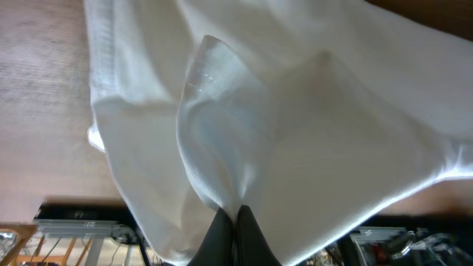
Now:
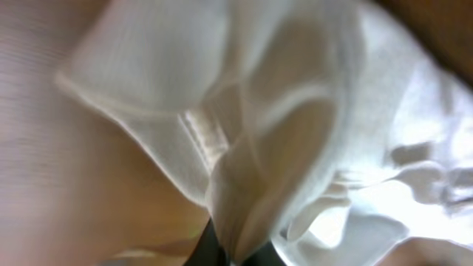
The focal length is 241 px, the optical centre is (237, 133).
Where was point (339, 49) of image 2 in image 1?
out of view
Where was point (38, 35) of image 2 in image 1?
out of view
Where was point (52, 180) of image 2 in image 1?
[36, 102]
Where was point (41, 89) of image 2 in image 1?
out of view
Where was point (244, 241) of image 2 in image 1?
on the gripper
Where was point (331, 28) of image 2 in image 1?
out of view
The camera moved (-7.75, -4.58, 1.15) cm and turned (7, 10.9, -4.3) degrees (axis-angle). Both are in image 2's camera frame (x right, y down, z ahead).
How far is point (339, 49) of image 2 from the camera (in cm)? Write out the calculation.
Same point in image 1: out of view, so can't triangulate
Depth ~ 11.9 cm
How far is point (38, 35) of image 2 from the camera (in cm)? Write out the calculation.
Same point in image 1: out of view, so can't triangulate
Depth ~ 9.4 cm
